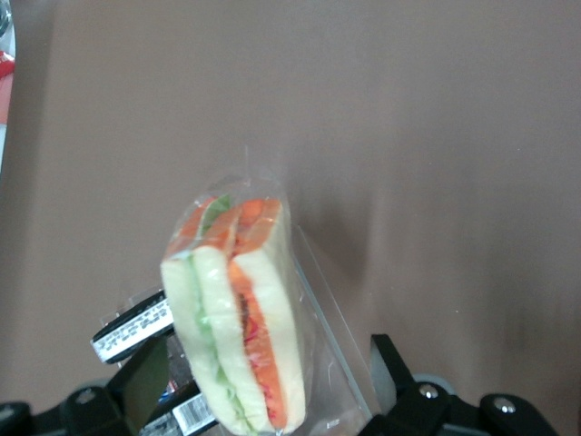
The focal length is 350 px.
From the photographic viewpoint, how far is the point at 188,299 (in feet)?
0.43

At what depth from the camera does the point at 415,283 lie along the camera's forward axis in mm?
357

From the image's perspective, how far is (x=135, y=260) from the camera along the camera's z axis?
403mm

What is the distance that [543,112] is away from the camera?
34.6 cm

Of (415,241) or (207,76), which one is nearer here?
(415,241)

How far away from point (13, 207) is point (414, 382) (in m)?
0.51

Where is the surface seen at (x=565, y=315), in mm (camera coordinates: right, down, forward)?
(262, 94, 335)

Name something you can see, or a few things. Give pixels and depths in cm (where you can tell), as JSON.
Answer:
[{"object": "clear stand", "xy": [332, 317]}, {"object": "white label", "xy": [136, 327], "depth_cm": 24.7}, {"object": "wrapped sandwich", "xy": [241, 317], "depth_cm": 13.2}]

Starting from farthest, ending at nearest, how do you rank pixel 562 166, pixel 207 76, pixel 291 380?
pixel 207 76
pixel 562 166
pixel 291 380

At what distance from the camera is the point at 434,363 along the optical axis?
351 mm

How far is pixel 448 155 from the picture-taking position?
14.09 inches

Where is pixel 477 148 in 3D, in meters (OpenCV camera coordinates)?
(0.186, -0.071, 0.354)

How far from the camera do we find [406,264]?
36.0 cm

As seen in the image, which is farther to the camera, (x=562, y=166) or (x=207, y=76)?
(x=207, y=76)

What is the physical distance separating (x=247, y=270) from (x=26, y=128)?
1.506ft

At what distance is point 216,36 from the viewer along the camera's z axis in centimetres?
40.1

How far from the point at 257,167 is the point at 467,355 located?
292mm

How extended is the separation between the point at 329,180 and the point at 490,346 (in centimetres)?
23.2
